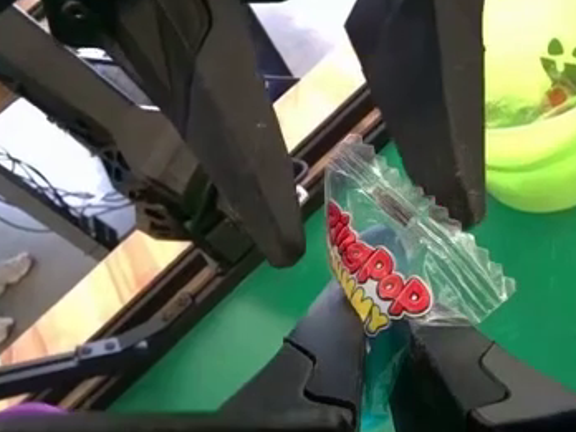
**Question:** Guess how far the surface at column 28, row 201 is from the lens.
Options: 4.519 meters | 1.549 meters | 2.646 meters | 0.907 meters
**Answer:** 1.549 meters

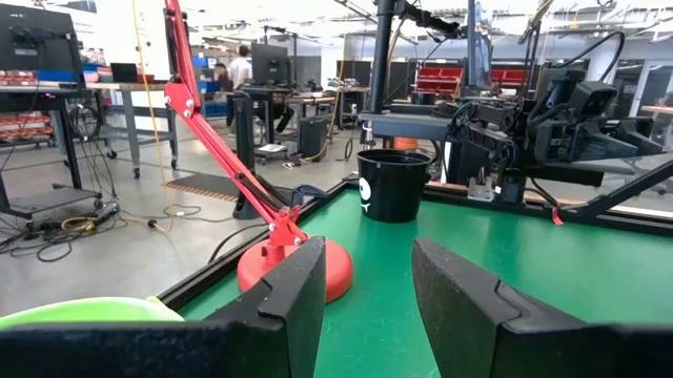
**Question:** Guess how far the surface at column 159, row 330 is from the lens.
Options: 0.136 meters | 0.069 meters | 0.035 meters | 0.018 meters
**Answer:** 0.035 meters

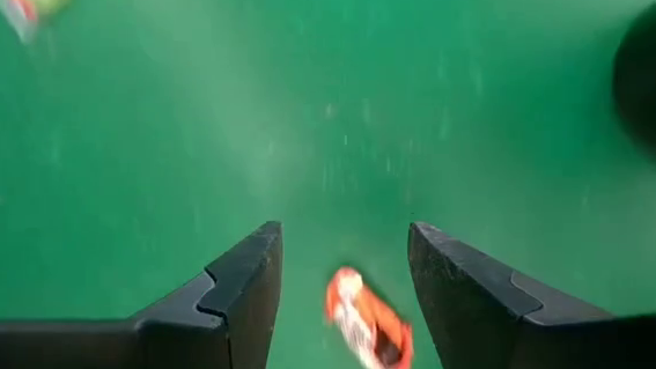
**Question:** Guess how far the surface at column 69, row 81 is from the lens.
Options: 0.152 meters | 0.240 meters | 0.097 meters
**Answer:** 0.240 meters

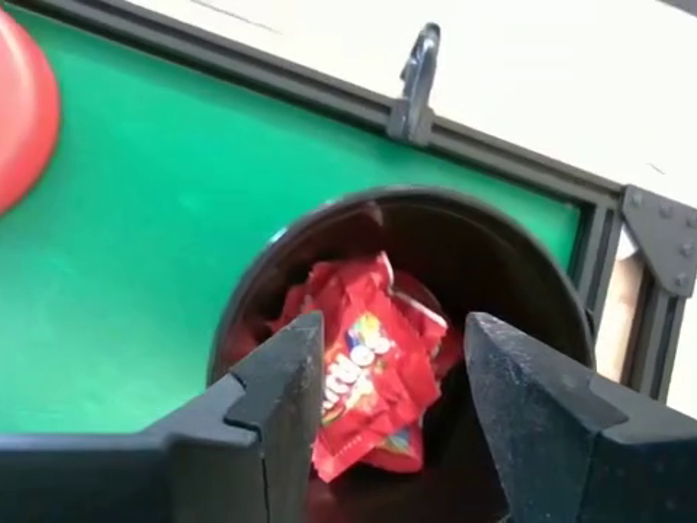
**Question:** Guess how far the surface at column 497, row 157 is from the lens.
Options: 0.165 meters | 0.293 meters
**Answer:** 0.293 meters

